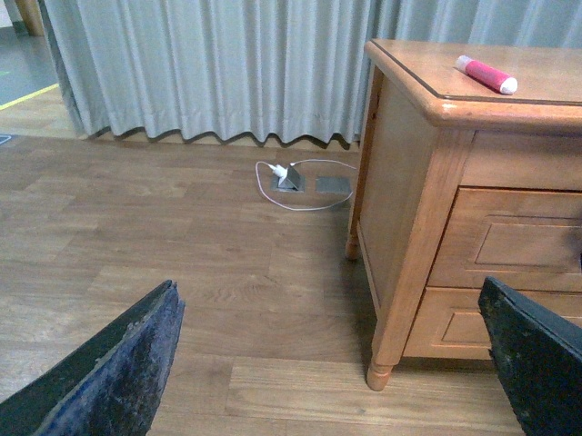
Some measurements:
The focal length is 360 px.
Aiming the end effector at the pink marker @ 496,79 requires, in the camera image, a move up.
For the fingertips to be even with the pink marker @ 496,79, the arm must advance 30cm.
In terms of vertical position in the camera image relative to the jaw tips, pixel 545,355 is further down.
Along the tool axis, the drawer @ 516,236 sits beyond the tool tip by 29cm.
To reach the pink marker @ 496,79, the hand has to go right.
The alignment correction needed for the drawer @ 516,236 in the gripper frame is 26cm to the right and 16cm down.
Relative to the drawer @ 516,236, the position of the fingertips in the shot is lower.
